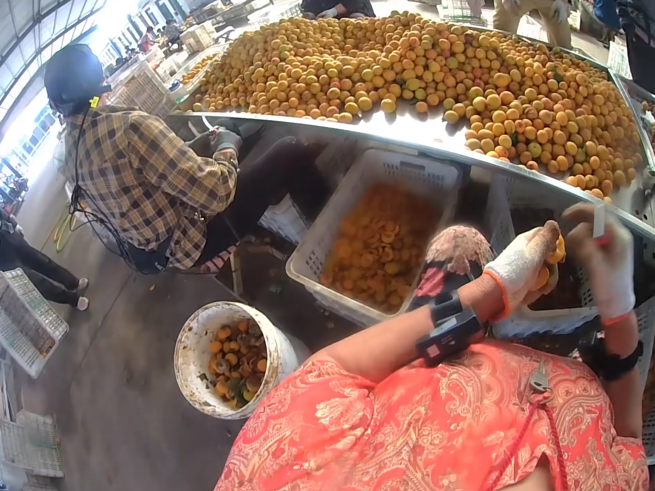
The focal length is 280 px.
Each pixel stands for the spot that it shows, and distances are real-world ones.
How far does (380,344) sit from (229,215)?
57.6 centimetres

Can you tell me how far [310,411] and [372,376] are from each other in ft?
0.380

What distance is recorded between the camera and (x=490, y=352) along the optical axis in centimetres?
24.7

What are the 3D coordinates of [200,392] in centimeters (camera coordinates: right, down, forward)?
(-34.3, 41.6, 65.0)

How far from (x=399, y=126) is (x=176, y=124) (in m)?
1.378

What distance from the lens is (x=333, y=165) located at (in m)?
1.058

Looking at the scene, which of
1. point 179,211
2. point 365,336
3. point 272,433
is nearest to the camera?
point 272,433

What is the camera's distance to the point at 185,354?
26.97 inches

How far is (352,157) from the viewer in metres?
1.125

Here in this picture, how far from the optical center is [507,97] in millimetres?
608

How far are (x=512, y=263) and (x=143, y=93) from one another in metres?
1.799

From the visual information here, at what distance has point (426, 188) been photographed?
930 millimetres

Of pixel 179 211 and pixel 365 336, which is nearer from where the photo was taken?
pixel 365 336

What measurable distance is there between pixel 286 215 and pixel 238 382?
1.926 feet

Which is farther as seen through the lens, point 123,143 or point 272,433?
point 123,143

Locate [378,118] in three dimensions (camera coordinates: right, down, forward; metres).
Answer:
(0.183, -0.436, 0.896)

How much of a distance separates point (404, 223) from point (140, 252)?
0.866 meters

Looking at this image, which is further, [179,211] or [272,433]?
[179,211]

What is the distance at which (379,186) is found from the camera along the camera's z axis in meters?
1.041

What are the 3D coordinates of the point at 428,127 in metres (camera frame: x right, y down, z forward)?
(0.347, -0.392, 0.847)

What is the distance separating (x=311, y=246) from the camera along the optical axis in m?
0.832

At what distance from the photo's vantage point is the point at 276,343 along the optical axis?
63.4 cm

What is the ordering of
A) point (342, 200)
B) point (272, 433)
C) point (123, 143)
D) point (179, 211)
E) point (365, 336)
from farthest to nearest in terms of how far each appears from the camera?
point (342, 200) > point (179, 211) > point (123, 143) > point (365, 336) > point (272, 433)
